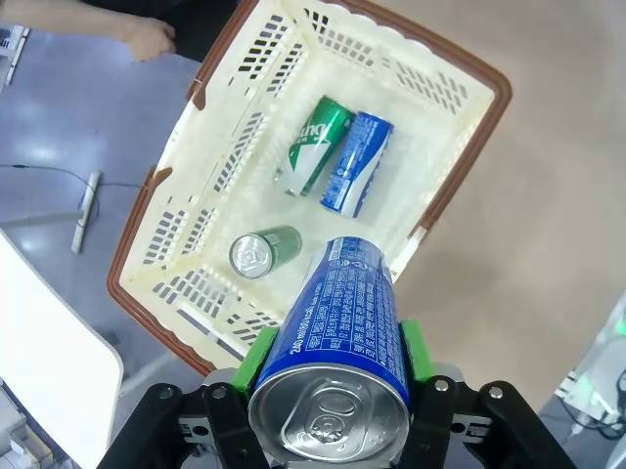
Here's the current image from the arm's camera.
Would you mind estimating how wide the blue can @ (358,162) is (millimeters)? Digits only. 47
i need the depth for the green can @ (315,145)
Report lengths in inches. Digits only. 16.9
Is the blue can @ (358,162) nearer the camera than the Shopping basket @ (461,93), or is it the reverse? Shopping basket
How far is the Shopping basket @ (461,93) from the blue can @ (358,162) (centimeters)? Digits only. 15.3
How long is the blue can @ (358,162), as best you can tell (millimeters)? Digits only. 126
